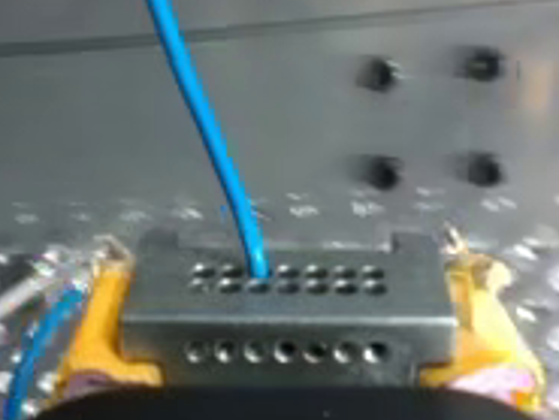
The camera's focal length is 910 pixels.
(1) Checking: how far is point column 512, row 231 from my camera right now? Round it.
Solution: 29 cm
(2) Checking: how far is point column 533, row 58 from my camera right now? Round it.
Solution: 27 cm
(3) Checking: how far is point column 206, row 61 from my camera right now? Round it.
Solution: 30 cm
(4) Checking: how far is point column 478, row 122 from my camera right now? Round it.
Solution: 28 cm
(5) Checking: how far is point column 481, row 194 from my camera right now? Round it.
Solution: 29 cm
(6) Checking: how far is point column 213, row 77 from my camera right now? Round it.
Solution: 30 cm
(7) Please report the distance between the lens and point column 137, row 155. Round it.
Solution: 32 cm
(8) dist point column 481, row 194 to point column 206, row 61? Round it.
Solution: 10 cm
